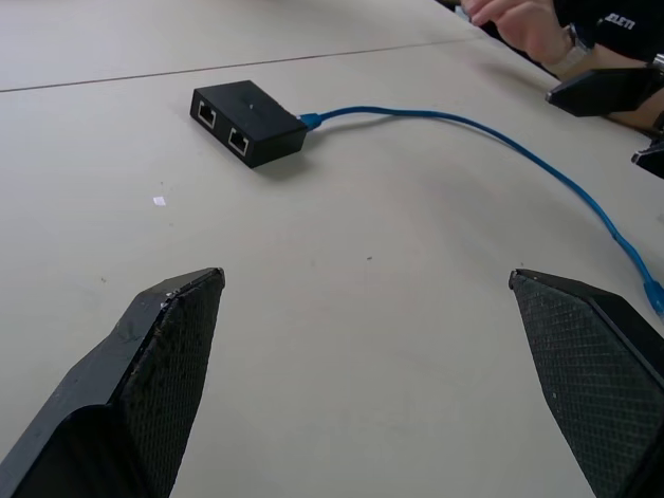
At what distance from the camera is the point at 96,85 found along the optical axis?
0.25m

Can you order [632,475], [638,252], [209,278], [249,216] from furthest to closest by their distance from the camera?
[638,252] > [249,216] > [209,278] > [632,475]

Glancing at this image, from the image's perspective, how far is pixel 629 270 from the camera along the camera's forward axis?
323 mm

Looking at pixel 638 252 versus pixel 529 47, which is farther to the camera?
pixel 529 47

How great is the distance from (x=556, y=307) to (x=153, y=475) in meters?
0.08

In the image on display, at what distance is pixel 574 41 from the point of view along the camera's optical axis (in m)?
0.47

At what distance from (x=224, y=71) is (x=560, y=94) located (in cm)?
23.3

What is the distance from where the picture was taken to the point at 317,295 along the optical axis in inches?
7.77

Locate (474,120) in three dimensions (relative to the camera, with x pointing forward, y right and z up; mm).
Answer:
(412, 141, 128)

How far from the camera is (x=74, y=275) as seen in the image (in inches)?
6.33

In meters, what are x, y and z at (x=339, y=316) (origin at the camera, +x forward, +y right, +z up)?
(0.193, 0.004, -0.031)

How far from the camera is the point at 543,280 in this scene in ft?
0.30

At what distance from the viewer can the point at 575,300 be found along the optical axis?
0.08 metres

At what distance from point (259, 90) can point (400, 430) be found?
0.722 ft

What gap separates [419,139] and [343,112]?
0.231ft

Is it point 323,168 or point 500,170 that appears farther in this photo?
point 500,170

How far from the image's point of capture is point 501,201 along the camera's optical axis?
0.33 m

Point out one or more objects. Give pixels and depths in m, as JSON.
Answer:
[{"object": "box", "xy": [249, 122], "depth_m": 0.244}]
